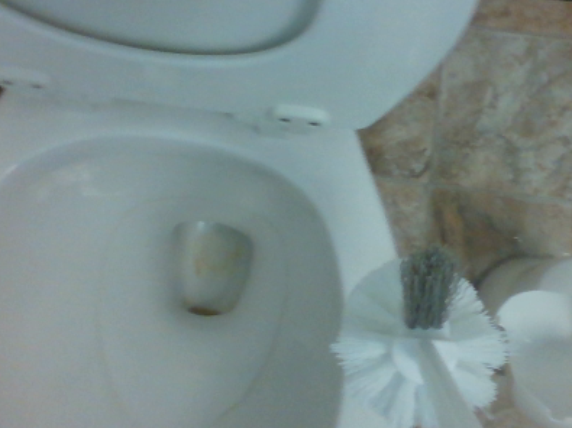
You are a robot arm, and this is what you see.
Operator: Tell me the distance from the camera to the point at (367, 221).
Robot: The distance between the lens and the point at (367, 221) is 60 centimeters.
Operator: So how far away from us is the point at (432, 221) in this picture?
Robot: Along the camera's viewing axis, the point at (432, 221) is 96 centimeters out.
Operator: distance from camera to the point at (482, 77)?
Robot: The image puts the point at (482, 77) at a depth of 98 centimeters.
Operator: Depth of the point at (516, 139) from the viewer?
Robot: The scene depth at the point at (516, 139) is 97 centimeters.
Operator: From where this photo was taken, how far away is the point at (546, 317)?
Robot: The z-distance from the camera to the point at (546, 317) is 80 centimeters.
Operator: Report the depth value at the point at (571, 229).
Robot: The point at (571, 229) has a depth from the camera of 95 centimeters.
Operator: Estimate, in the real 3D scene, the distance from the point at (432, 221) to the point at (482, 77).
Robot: The actual distance between the point at (432, 221) and the point at (482, 77) is close to 18 centimeters.
